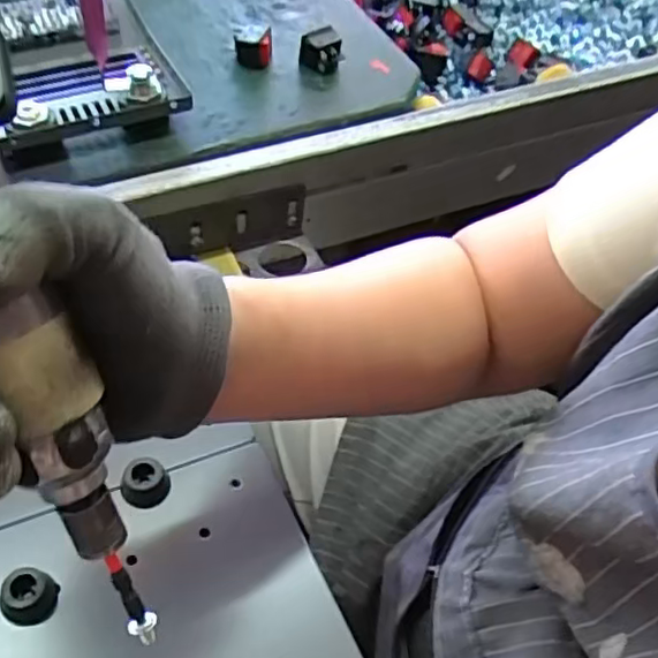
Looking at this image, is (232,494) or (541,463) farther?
(232,494)

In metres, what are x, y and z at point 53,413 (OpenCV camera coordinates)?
(-0.079, 0.024, 0.197)

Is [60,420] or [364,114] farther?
[364,114]

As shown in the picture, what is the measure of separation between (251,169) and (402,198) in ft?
0.545

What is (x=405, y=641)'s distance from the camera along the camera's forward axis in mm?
407

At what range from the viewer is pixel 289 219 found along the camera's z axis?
60.4 cm

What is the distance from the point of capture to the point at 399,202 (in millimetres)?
662

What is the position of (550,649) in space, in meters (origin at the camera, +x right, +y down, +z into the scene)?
(0.103, 0.151, 0.334)

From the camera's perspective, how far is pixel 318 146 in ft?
1.877

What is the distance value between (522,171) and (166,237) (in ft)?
1.160

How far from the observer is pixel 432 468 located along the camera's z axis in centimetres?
52.2

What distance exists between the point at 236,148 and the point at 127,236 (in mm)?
374

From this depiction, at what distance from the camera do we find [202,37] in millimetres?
656

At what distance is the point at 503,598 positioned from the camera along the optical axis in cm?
36.1

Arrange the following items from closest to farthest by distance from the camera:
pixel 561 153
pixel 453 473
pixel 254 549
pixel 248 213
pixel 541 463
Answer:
pixel 541 463 → pixel 254 549 → pixel 453 473 → pixel 248 213 → pixel 561 153

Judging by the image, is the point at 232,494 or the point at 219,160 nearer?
the point at 232,494

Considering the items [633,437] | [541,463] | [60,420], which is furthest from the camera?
[541,463]

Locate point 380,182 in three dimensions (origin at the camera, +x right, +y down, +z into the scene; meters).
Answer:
(0.043, -0.124, 0.631)

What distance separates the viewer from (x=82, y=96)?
0.536 metres

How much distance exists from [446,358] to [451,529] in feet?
0.432

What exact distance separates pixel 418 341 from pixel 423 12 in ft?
1.999

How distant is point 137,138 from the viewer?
0.549 m

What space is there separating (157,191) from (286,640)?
13.55 inches
